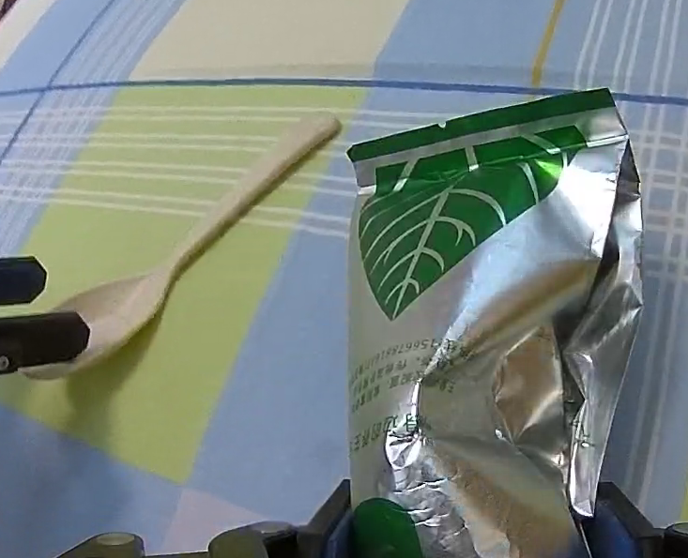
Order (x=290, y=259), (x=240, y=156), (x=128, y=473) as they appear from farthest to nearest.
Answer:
(x=240, y=156), (x=290, y=259), (x=128, y=473)

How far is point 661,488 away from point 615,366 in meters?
0.056

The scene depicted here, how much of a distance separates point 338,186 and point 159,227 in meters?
0.078

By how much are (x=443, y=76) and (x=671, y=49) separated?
9.0cm

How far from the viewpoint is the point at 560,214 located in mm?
137

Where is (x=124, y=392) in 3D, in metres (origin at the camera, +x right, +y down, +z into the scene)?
(-0.080, 0.039, 0.243)

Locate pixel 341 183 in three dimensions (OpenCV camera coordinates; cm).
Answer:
(-0.1, -3.5, 25.9)

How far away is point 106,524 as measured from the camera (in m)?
0.217

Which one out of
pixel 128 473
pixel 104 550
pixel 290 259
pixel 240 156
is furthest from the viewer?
pixel 240 156

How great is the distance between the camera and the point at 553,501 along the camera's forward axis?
0.363 feet

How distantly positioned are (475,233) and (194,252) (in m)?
0.150

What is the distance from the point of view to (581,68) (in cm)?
24.9

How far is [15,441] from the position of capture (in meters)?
0.251

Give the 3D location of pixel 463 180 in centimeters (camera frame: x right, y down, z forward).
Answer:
(2.5, -2.1, 14.8)

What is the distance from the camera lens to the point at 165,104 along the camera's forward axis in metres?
0.328

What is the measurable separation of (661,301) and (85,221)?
240 mm

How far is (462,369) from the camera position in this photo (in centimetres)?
12.7

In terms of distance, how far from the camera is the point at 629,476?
168 mm

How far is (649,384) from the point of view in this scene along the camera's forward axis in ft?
0.588

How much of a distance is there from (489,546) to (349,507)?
0.086 feet

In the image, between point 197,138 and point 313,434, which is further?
point 197,138

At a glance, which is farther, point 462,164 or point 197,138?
point 197,138
